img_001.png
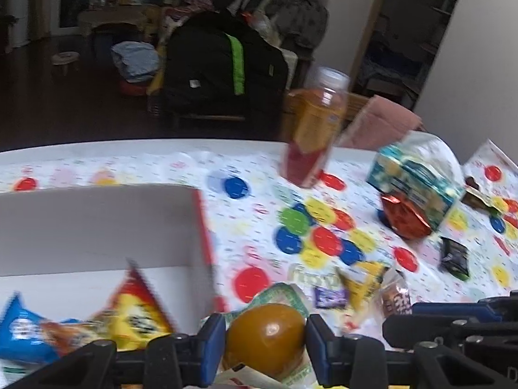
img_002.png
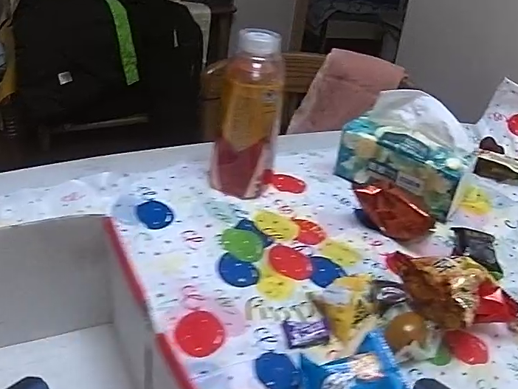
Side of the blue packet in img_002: right.
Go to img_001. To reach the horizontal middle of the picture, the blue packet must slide right.
